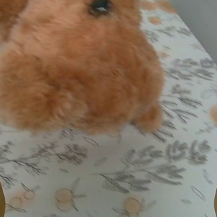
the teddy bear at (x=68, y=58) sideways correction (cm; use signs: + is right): -2
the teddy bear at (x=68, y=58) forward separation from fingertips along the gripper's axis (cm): 7
